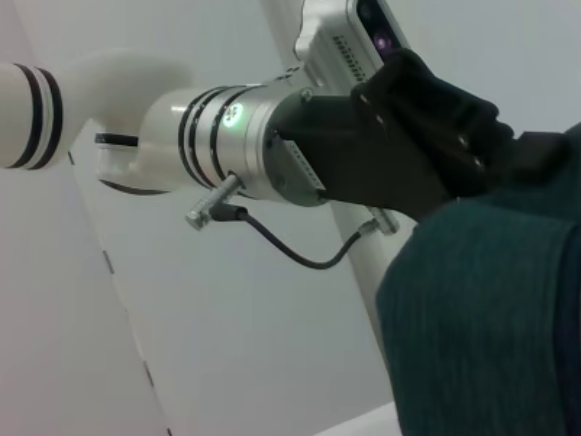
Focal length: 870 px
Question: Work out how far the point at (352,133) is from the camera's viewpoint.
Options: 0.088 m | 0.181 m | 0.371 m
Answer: 0.371 m

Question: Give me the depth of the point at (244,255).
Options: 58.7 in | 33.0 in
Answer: 58.7 in

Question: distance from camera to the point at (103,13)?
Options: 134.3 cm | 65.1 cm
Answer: 134.3 cm

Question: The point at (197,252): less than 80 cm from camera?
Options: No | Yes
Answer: No

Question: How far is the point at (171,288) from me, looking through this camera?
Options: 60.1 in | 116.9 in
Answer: 60.1 in

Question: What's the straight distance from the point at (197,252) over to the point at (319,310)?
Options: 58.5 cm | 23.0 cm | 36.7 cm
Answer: 23.0 cm

